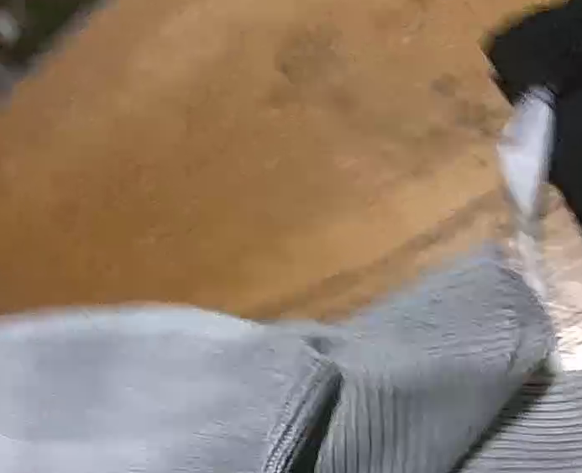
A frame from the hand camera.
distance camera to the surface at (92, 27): 51.3 centimetres
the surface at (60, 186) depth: 37.2 centimetres
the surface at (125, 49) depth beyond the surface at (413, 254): 23.2 centimetres
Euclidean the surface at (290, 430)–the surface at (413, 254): 10.2 centimetres
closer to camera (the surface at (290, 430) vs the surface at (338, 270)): the surface at (290, 430)
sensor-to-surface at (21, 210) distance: 39.4 centimetres
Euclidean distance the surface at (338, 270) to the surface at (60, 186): 25.9 centimetres
